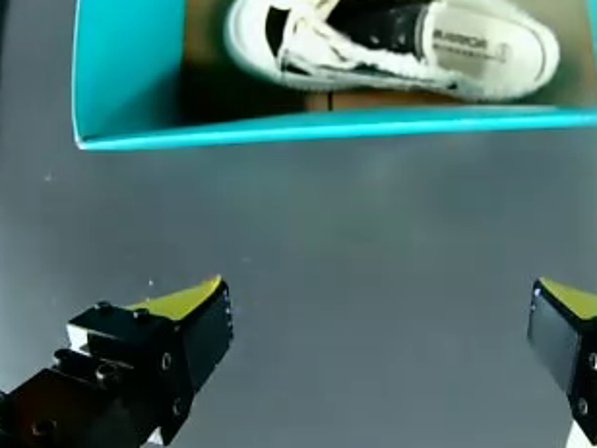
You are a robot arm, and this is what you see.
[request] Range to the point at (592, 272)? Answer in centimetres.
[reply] about 32.3 centimetres
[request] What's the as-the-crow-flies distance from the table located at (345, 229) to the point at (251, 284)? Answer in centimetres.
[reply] about 10.5 centimetres
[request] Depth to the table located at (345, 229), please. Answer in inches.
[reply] about 14.0 inches
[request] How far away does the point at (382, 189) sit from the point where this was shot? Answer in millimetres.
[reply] about 343 millimetres
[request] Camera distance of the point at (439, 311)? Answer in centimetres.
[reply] about 35.7 centimetres
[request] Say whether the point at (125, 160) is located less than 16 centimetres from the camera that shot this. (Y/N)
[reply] N
